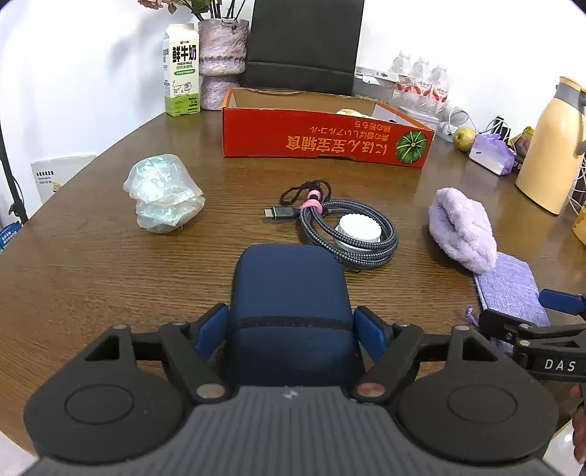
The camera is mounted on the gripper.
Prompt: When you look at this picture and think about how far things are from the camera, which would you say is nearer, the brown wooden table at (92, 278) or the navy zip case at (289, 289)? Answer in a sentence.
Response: Of the brown wooden table at (92, 278) and the navy zip case at (289, 289), the shallower in depth is the navy zip case.

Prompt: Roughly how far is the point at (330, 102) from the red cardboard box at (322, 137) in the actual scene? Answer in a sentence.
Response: The segment joining the point at (330, 102) and the red cardboard box at (322, 137) has a length of 23.8 centimetres.

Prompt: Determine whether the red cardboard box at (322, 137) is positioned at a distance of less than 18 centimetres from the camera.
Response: Nope

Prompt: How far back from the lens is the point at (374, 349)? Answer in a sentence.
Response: Measured from the camera, the point at (374, 349) is 11.0 centimetres away.

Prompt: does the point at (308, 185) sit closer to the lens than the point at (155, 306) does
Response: Nope

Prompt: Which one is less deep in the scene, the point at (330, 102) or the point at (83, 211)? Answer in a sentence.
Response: In the depth comparison of the point at (330, 102) and the point at (83, 211), the closer one is the point at (83, 211).

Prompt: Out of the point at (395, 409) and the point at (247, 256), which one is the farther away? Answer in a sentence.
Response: Between the point at (395, 409) and the point at (247, 256), the one lying at greater depth is the point at (247, 256).

